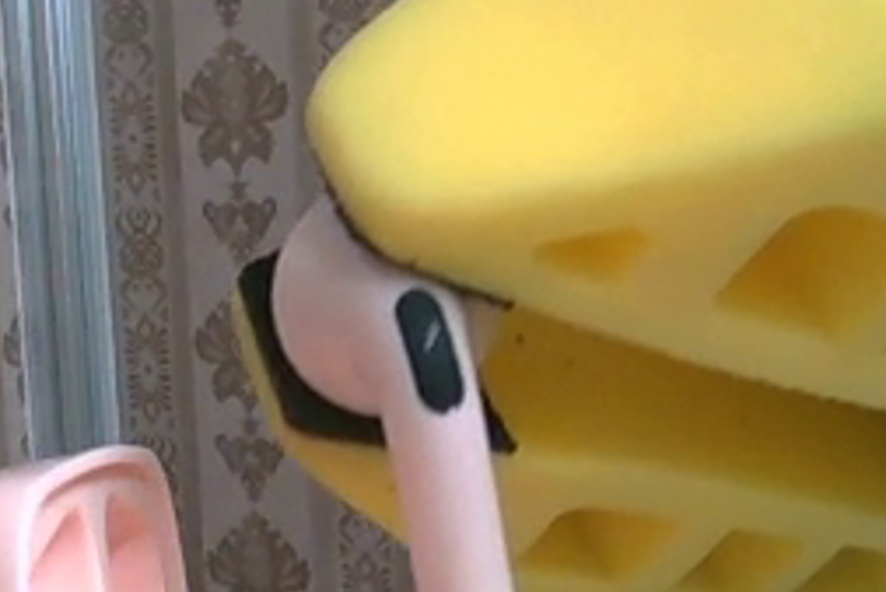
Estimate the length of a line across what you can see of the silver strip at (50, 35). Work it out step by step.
Real span ≈ 5.0 cm
Opposite edges: (4, 39), (91, 33)
Span in pixels = √((91 - 4)² + (39 - 33)²) = 87 px
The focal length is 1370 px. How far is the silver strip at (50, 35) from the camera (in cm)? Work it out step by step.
Distance = focal length · real span / span in pixels = 1370 · 5.0 / 87 = 78.7 cm
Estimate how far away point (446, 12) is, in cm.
8.4
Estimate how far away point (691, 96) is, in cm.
7.6
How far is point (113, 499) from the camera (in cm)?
8.8
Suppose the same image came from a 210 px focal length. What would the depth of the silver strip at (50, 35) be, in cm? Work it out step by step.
Distance = focal length · real span / span in pixels = 210 · 5.0 / 87 = 12.1 cm
